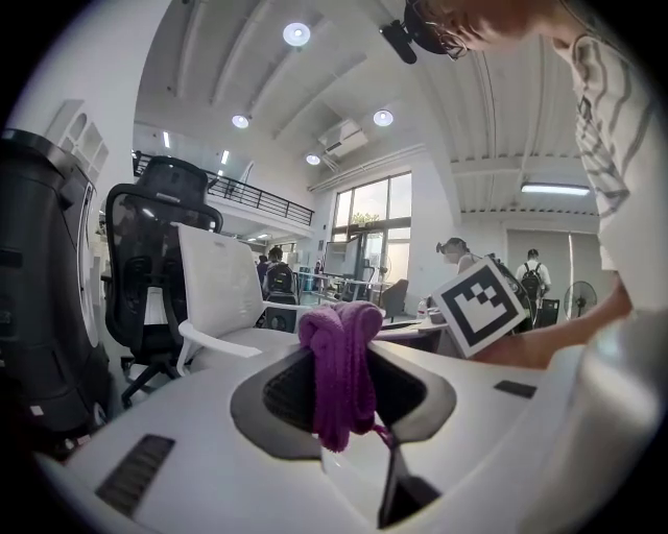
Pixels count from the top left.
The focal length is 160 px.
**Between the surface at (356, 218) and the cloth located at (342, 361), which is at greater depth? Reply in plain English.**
Of the pair the surface at (356, 218) and the cloth located at (342, 361), the one farther out is the surface at (356, 218).

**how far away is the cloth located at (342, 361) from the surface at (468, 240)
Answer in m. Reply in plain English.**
The estimated distance from the cloth located at (342, 361) to the surface at (468, 240) is 4.35m.

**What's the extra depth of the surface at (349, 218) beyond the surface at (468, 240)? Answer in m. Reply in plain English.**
With the surface at (468, 240) set to zero depth, the surface at (349, 218) sits at 2.73m.

